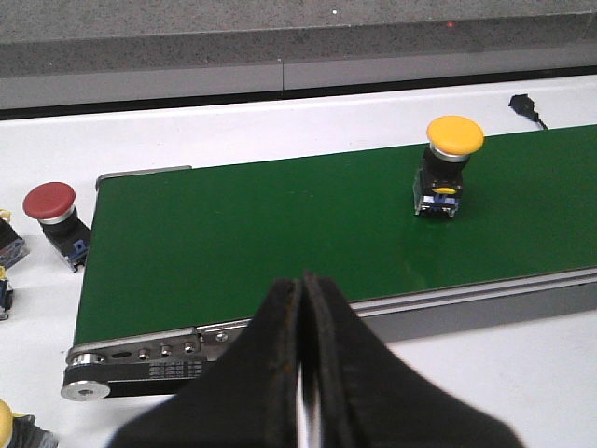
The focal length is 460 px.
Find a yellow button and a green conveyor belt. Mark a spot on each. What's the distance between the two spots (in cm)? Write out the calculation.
Yellow button: pixel (454, 134), depth ≈ 31.3 cm
Green conveyor belt: pixel (191, 245), depth ≈ 34.2 cm
Difference across the image ≈ 20.2 cm
Depth difference = 34.2 - 31.3 = 2.9 cm
Straight-line distance = sqrt(difference across the image^2 + depth difference^2) = sqrt(20.2^2 + 2.9^2) = 20.4 cm
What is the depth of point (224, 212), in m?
0.364
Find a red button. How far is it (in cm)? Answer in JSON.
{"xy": [50, 200], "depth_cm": 36.1}
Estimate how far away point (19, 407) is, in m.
0.328
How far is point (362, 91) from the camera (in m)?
0.594
